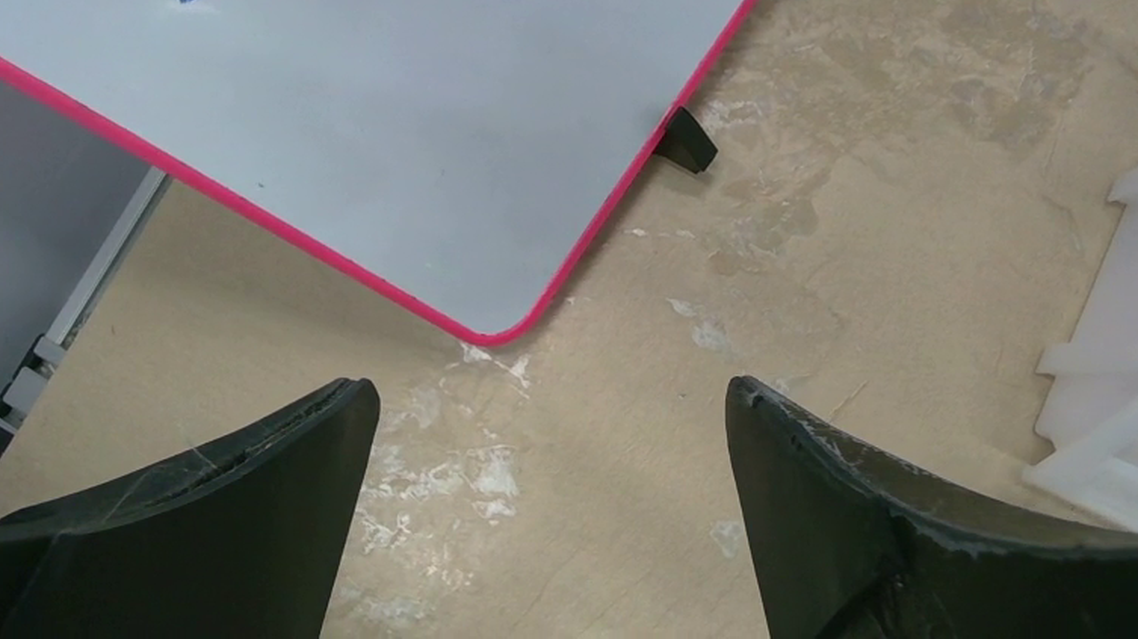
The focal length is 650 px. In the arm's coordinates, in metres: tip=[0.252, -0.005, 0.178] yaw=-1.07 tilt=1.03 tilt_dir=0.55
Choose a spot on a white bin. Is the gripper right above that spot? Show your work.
White bin: at (1125, 420)
Spot straight below the gripper: (589, 404)
Gap right in the picture ~ 0.196 m
Gap up in the picture ~ -0.007 m
Picture right, in the arm's axes = (cos(yaw), sin(yaw)) = (cos(-1.07), sin(-1.07)) = (0.480, -0.877)
Picture up, in the arm's axes = (-sin(yaw), cos(yaw)) = (0.877, 0.480)
Move = gap right * picture right + gap up * picture up = 0.196 * (0.480, -0.877) + (-0.007) * (0.877, 0.480) = (0.088, -0.175) m
Target = tip + move = (0.252, -0.005) + (0.088, -0.175) = (0.340, -0.180) m
Length of the move = sqrt(0.088**2 + (-0.175)**2) = 0.196 m
Lined up (within 0.02 m)? 0.196 >= 0.02, so no
